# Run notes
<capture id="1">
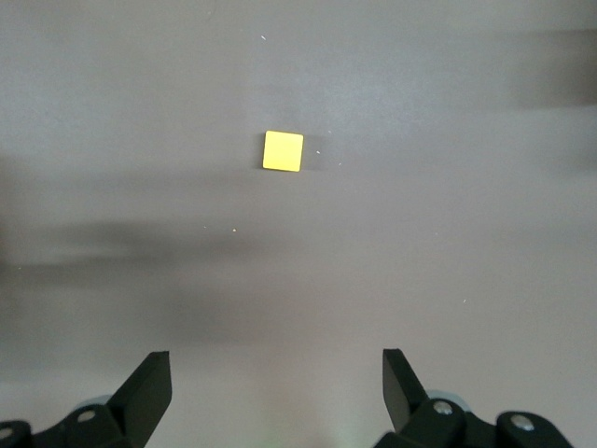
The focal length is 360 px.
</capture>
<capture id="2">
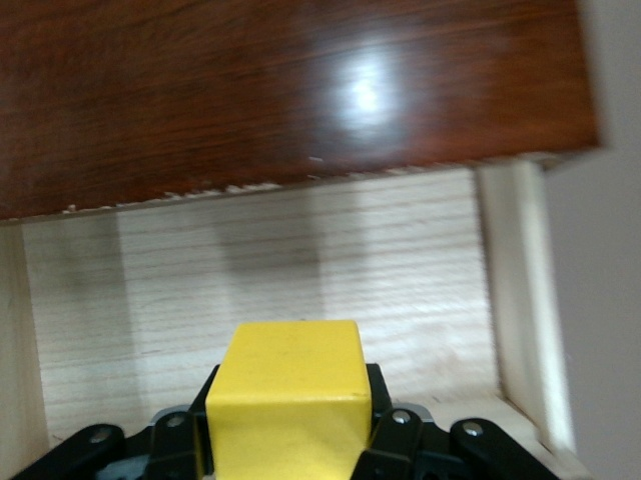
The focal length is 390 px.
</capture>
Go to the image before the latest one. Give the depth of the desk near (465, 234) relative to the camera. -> The desk near (465, 234) appears at a camera distance of 56.2 cm.
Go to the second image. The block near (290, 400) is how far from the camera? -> The distance between the camera and the block near (290, 400) comes out to 10.9 cm.
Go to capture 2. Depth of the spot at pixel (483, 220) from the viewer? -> Along the camera's viewing axis, the spot at pixel (483, 220) is 27.6 cm out.
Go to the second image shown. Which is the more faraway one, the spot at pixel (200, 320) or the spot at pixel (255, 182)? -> Of the spot at pixel (200, 320) and the spot at pixel (255, 182), the more remote from the camera is the spot at pixel (200, 320).
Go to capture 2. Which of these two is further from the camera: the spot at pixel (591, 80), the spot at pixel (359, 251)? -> Seen from the camera, of the spot at pixel (591, 80) and the spot at pixel (359, 251) the further one is the spot at pixel (359, 251).
